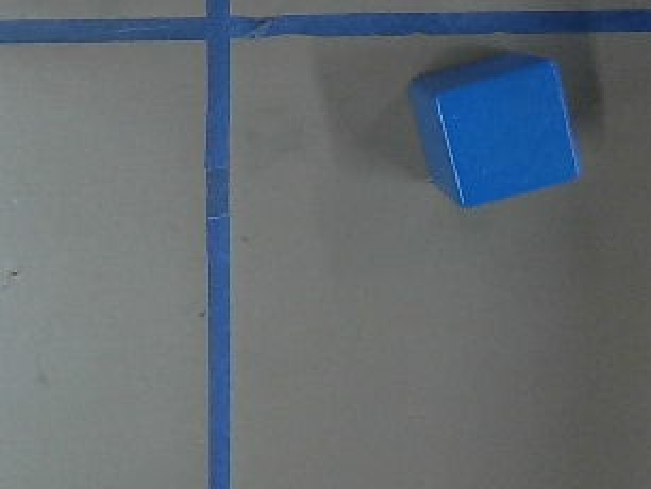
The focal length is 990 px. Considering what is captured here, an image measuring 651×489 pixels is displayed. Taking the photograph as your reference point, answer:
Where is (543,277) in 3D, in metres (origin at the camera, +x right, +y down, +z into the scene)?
(0.098, 0.014, 0.472)

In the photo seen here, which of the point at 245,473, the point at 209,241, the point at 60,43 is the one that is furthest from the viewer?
the point at 245,473

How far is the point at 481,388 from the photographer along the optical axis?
482 mm

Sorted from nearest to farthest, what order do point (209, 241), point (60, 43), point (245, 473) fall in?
1. point (60, 43)
2. point (209, 241)
3. point (245, 473)

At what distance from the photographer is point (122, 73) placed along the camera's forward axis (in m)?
0.421

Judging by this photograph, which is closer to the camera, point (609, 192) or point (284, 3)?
point (284, 3)

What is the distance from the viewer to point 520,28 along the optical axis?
44.0 cm

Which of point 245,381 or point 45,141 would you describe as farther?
point 245,381

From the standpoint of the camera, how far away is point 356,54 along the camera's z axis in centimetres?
43.3

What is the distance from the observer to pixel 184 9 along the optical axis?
1.372 feet

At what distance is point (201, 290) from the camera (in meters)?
0.451

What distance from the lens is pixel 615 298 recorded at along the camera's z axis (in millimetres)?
479

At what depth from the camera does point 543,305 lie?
47.5 cm

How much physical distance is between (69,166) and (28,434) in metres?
0.130

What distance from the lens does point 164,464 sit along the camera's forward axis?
0.471 m

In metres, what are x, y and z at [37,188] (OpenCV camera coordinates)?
(-0.128, -0.025, 0.429)

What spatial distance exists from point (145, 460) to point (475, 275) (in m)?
0.177

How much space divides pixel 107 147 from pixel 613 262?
23.6 cm

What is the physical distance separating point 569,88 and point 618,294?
99 millimetres

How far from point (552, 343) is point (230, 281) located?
0.499ft

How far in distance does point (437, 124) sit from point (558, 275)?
109 mm

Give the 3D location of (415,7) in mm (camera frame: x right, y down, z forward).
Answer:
(39, -103, 431)

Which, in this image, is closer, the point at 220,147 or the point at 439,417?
the point at 220,147
